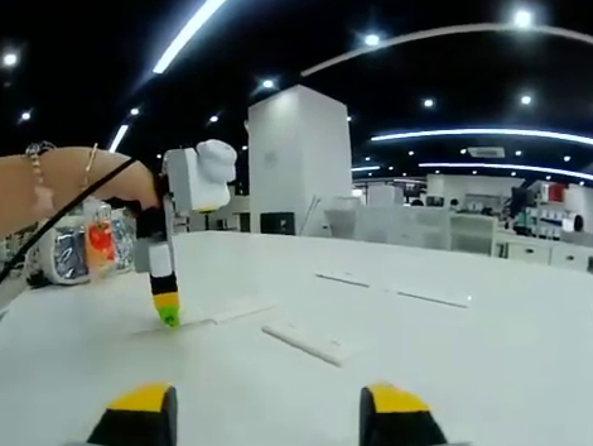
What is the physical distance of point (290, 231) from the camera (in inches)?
115.96

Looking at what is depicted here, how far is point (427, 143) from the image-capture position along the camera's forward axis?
4.91m

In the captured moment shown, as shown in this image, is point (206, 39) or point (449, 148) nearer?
point (206, 39)

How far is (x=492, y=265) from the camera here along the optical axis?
61.3 centimetres

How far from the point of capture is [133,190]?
0.737 feet

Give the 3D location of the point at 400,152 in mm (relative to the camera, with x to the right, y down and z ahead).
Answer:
(2222, -1545, 5243)

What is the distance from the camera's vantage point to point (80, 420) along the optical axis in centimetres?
9.2

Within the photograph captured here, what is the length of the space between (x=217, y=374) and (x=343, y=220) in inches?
96.93

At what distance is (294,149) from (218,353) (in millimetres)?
2958

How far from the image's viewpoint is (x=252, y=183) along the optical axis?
3514mm

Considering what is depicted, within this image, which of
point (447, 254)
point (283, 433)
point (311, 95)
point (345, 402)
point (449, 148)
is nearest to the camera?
point (283, 433)

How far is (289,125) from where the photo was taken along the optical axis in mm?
3035

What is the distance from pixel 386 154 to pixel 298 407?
566.5 cm

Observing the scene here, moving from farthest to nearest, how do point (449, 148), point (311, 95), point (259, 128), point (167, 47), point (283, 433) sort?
point (449, 148) → point (259, 128) → point (311, 95) → point (167, 47) → point (283, 433)

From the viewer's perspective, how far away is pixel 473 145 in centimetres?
461.3

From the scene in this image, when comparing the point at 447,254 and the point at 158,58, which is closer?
the point at 447,254

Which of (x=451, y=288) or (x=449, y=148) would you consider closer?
(x=451, y=288)

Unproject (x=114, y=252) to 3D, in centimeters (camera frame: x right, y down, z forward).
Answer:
(-37.0, 4.9, 44.9)

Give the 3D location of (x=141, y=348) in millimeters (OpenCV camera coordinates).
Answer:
(-150, 120, 207)

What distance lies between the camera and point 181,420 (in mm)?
121

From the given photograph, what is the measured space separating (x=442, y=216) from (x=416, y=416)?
1.16 m

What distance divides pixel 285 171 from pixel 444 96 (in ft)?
8.88

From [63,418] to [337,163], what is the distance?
3.44m
